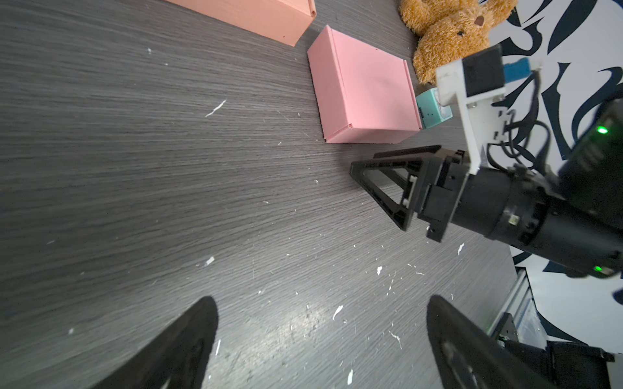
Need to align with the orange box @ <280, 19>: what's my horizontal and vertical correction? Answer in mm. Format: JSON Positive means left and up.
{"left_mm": 36, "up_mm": 128}
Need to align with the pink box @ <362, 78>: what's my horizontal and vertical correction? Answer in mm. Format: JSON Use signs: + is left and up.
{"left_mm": -52, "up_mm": 78}
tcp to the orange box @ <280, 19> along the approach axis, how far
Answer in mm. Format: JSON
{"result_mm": 197}
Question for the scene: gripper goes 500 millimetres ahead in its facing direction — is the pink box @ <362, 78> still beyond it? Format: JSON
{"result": false}
